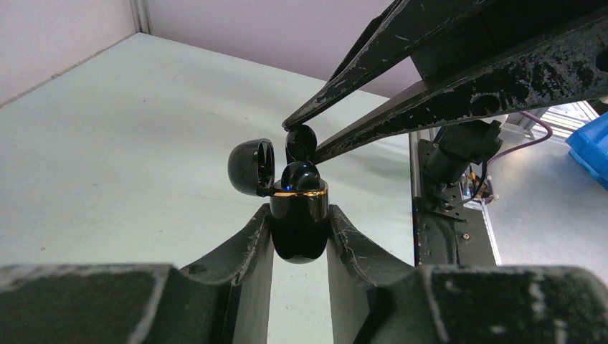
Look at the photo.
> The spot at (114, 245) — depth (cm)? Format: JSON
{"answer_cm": 37.6}
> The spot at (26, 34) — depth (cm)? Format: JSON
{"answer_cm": 54.0}
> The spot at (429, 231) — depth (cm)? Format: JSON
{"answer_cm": 47.6}
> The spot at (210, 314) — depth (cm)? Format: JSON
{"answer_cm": 5.1}
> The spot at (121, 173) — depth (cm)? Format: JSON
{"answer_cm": 45.6}
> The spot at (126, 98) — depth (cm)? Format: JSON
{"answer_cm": 58.4}
